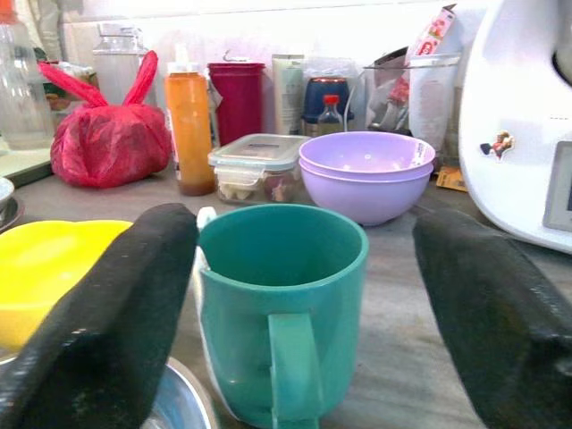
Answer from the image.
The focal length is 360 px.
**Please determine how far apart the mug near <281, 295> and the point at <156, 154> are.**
Roughly 44.4 centimetres

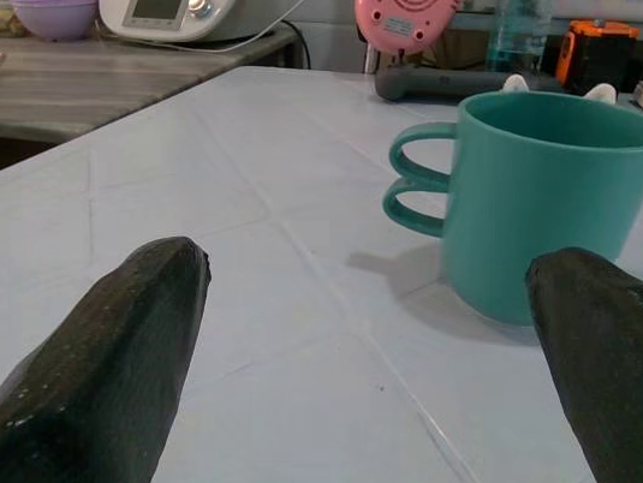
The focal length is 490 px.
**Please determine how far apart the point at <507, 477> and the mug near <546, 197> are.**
Roughly 10.1 centimetres

